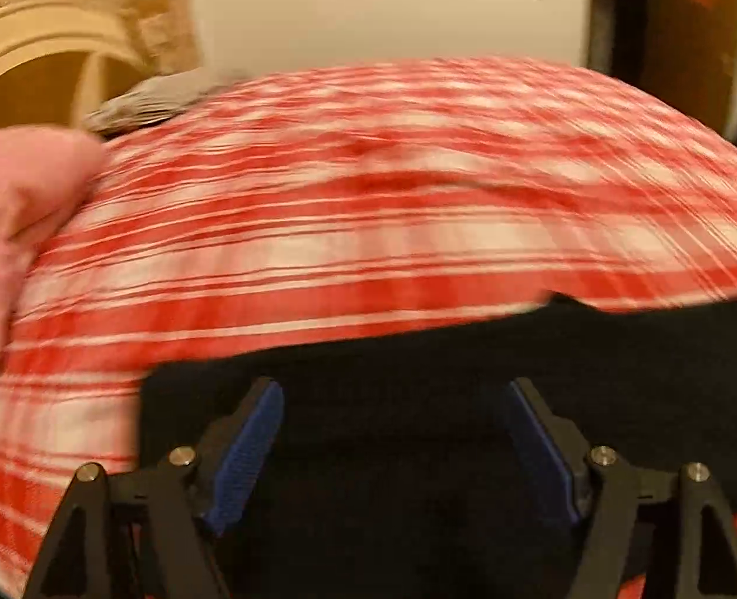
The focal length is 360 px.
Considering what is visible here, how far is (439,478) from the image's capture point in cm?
14.4

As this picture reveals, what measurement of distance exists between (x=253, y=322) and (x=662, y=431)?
26.4 centimetres

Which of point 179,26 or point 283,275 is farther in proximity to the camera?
point 179,26

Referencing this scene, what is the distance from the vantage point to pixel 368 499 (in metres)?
0.140

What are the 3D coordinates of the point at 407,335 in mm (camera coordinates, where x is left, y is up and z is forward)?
(-22, -20, 200)

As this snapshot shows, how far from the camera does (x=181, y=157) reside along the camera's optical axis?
1.655ft

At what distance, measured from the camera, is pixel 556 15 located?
159.2cm

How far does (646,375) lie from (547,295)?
0.299 feet

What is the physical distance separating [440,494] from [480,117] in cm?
58.8

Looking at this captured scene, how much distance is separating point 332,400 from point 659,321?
8.47 inches

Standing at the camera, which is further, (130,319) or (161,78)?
(161,78)

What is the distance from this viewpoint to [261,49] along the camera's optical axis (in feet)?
5.543

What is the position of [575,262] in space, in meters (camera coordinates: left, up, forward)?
(-0.165, 0.029, 0.252)

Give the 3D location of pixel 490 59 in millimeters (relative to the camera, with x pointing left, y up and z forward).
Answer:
(-510, 1037, 1230)

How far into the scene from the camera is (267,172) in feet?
1.359

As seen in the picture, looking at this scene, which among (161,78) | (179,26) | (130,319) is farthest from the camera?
(179,26)

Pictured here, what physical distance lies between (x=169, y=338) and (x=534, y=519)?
0.819 feet

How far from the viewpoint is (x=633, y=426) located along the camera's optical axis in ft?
0.473

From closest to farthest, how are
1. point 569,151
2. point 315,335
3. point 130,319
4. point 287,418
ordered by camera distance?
point 287,418, point 315,335, point 130,319, point 569,151

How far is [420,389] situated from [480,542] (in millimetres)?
82

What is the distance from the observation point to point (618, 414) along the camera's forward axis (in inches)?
5.92

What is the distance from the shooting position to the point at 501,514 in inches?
5.03

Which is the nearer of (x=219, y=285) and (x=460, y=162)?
(x=219, y=285)
